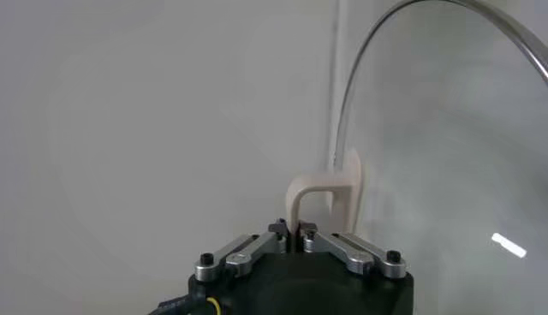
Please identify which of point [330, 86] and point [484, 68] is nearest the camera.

The nearer one is point [484, 68].

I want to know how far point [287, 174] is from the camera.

It's roughly 0.627 meters from the lens.

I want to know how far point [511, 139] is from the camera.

Estimated at 0.181 meters.

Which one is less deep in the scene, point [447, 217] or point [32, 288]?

Closer: point [447, 217]

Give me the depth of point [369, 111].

It's roughly 0.398 meters from the lens.

